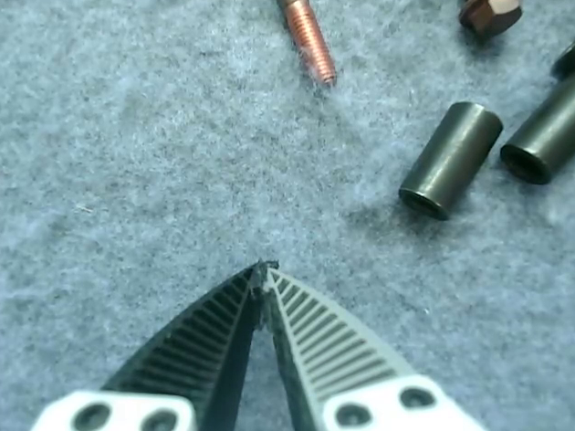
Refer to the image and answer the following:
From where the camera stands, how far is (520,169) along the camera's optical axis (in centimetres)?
13.6

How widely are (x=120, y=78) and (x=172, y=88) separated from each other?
19mm

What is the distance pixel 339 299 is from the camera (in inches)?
5.44

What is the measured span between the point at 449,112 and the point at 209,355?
0.103 meters

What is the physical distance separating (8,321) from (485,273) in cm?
16.3

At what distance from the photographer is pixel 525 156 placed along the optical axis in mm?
131

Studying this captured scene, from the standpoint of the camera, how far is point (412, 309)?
0.446ft

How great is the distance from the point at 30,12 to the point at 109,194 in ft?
0.253

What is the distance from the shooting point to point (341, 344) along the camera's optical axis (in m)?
0.095

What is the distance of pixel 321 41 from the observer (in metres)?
0.140

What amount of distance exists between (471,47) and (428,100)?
24mm

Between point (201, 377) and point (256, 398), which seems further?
point (256, 398)

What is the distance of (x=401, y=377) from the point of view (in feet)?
0.271

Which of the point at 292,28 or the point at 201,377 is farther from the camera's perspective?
the point at 292,28

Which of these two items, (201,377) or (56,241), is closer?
(201,377)

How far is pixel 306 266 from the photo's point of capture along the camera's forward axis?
13.9cm

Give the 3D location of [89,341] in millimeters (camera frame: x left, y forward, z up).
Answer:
(67, 141, -43)

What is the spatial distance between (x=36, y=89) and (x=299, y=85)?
96 mm

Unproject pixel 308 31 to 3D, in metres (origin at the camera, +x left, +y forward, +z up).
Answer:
(-0.007, 0.140, 0.063)

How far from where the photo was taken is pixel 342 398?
0.247ft

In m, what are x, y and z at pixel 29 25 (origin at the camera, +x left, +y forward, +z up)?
(0.096, 0.153, 0.071)
